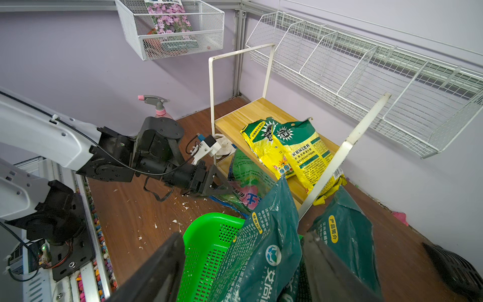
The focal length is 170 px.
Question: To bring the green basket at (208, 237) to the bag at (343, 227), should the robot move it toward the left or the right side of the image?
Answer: Right.

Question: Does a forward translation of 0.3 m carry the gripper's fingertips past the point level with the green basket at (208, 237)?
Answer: Yes.

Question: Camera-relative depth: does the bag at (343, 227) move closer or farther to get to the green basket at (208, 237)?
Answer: Farther.

